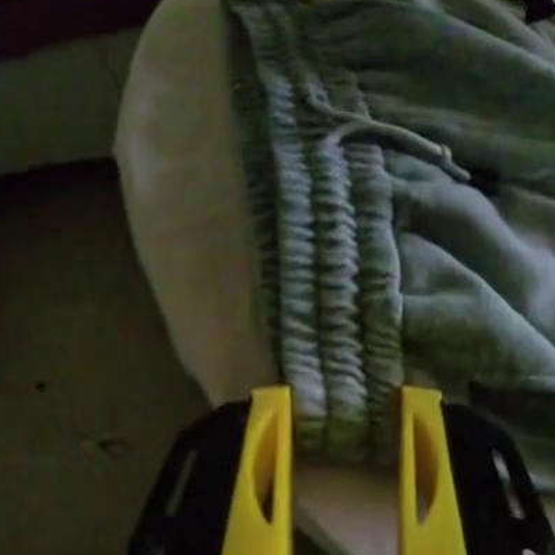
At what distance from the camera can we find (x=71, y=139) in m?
0.85

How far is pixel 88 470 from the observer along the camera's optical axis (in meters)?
0.82

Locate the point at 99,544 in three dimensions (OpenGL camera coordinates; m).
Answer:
(-0.460, -0.592, -0.752)

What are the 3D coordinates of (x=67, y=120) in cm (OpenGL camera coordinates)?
(-44.9, 35.5, -78.7)

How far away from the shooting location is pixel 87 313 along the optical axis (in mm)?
957

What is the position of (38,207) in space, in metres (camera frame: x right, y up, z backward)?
(-0.682, 0.235, -1.056)

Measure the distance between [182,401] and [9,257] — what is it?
66.2cm

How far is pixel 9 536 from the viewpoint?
0.75 m

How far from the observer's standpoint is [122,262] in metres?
1.00

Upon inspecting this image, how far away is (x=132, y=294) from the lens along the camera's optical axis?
973mm

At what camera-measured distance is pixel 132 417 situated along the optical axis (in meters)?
0.87

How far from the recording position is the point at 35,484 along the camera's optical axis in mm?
803

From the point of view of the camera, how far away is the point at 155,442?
847mm
